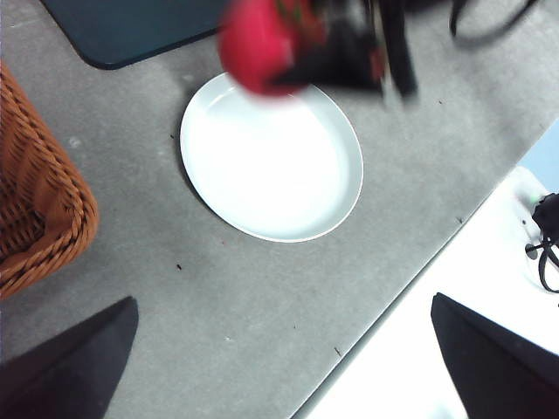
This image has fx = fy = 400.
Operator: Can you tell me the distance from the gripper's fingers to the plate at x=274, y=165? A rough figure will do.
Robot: About 283 mm
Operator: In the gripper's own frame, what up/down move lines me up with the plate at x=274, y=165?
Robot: Down by 26 mm
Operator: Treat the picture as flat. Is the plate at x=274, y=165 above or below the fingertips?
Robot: Above
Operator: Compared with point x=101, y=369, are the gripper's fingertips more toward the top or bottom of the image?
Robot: Top
